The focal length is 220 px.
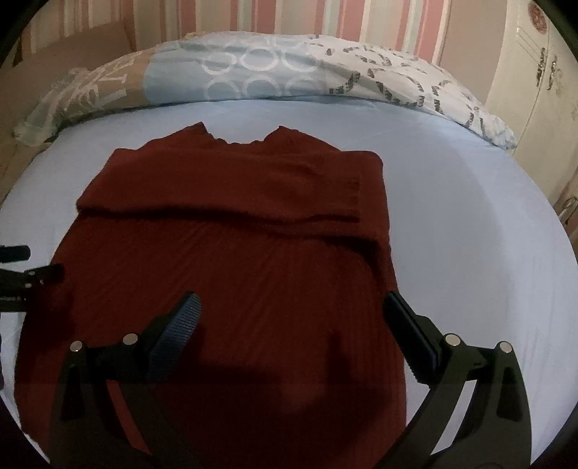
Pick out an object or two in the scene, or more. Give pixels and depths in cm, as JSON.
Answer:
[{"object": "red sweater", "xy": [231, 231], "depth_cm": 20.7}]

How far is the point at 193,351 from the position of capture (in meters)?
0.14

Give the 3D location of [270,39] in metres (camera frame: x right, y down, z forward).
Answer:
(-0.059, -0.576, 0.489)

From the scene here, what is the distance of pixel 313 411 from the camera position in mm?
115

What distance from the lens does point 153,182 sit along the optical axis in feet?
0.75

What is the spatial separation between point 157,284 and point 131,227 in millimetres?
84

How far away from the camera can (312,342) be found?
149 millimetres

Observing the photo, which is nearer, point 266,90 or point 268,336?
point 268,336

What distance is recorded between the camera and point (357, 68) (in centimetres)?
42.8

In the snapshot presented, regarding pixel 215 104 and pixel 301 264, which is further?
pixel 215 104

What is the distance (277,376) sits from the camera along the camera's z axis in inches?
5.18

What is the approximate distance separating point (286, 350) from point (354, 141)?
0.33 m

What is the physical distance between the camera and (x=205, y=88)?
0.44 meters

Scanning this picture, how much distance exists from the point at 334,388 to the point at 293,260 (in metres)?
0.11

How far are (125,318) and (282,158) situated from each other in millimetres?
250

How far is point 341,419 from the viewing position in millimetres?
110

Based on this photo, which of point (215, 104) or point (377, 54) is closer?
point (215, 104)

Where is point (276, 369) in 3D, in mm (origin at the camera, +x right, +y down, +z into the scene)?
(-9, 98, 135)
